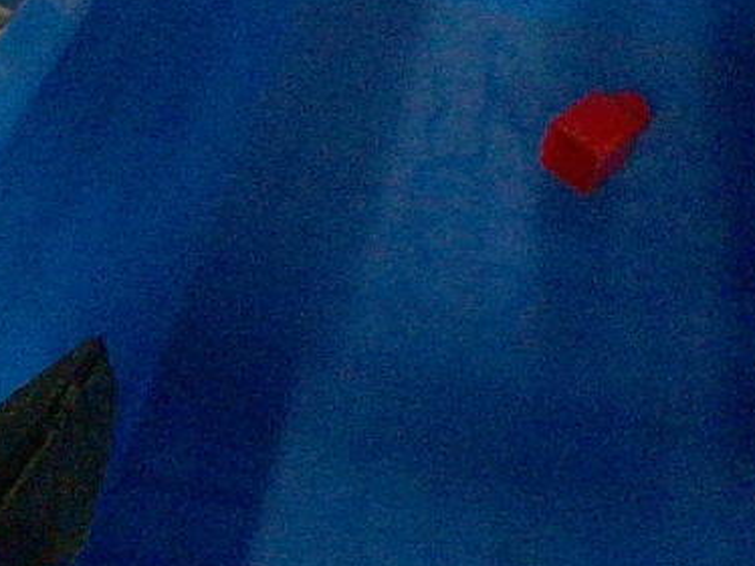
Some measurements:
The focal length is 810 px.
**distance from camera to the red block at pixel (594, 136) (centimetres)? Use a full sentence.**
Measured from the camera, the red block at pixel (594, 136) is 40.1 cm away.

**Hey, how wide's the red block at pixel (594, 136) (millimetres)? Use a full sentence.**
The estimated width of the red block at pixel (594, 136) is 60 mm.

